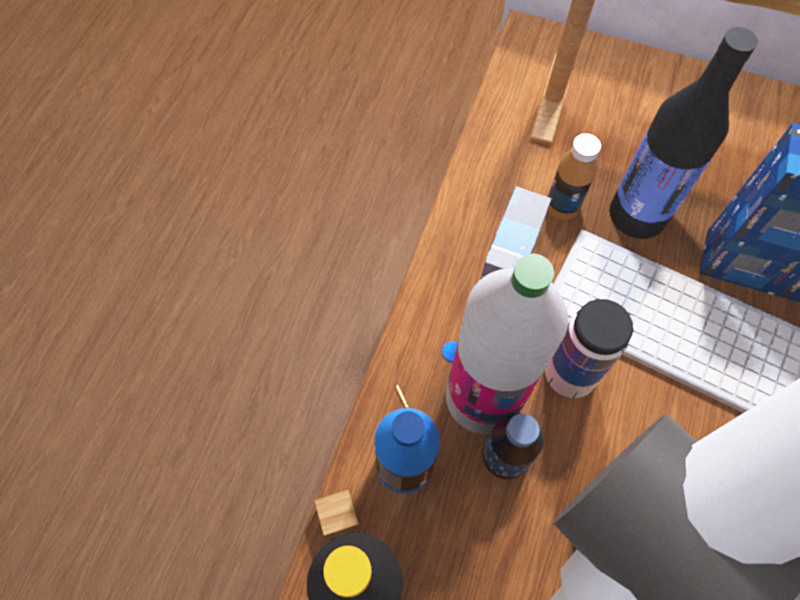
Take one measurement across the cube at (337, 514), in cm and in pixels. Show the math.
Real span ≈ 3.4 cm
Opposite edges: (320, 519), (353, 510)
Span in the image = √((353 − 320)² + (519 − 510)²) = 34 px
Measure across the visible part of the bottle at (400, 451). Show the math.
Real span ≈ 5.9 cm
Opposite edges: (375, 451), (437, 451)
Span in the image = 437 − 375 = 62 px
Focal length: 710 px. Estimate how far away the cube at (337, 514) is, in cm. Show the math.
Distance from the camera = focal length × real span / span in the image = 710 × 3.4 / 34 = 71.0 cm
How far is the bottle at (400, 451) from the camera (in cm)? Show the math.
Distance from the camera = focal length × real span / span in the image = 710 × 5.9 / 62 = 67.6 cm
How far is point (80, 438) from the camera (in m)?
1.575
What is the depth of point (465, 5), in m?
2.156
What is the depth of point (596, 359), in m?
0.707
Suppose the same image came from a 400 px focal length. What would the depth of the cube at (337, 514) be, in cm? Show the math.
Distance from the camera = focal length × real span / span in the image = 400 × 3.4 / 34 = 40.0 cm
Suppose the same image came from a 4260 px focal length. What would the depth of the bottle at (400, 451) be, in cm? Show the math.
Distance from the camera = focal length × real span / span in the image = 4260 × 5.9 / 62 = 405.4 cm
